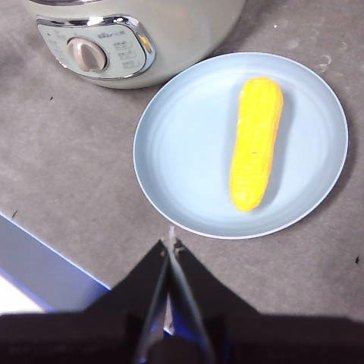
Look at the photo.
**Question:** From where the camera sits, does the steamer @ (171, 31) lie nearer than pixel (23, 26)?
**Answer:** Yes

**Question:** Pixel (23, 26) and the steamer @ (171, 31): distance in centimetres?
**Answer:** 31 centimetres

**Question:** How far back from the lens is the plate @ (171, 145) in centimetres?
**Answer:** 36 centimetres

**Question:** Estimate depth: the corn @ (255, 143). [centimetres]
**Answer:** 30 centimetres

